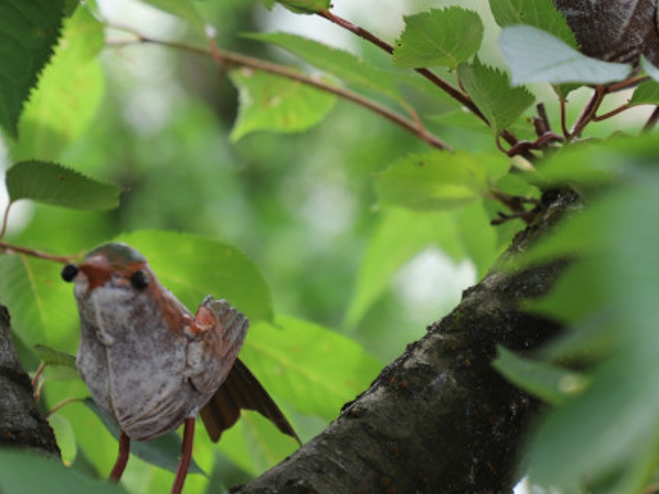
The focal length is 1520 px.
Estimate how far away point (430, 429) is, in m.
0.611
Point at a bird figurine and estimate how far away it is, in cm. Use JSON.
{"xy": [159, 359], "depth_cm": 57.1}
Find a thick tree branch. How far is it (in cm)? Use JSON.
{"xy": [426, 412], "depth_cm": 61.4}
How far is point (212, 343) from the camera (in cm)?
58.3
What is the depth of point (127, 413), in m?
0.577
